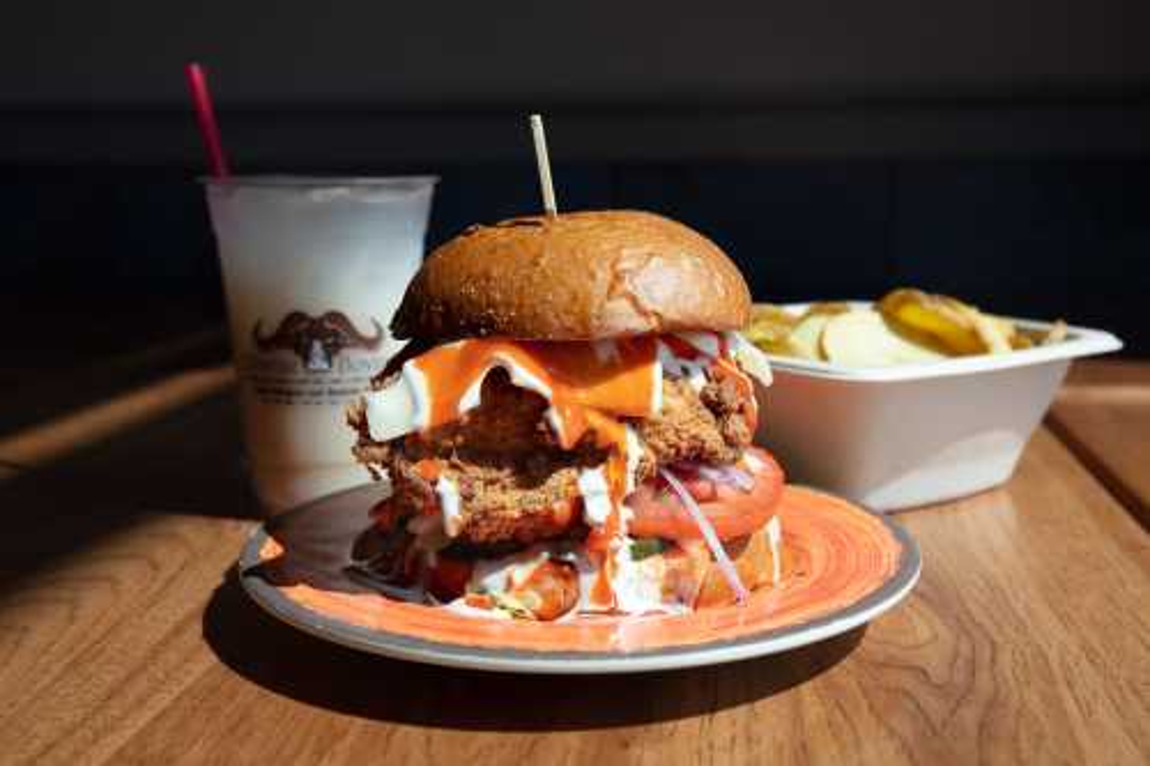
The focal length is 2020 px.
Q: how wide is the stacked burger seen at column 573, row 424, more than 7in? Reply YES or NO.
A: NO
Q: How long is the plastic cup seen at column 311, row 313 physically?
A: 5.0in
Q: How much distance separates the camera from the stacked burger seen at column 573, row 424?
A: 25.2in
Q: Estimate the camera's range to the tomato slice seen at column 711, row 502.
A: 26.3in
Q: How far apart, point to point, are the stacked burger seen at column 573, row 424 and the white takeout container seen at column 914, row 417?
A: 8.0in
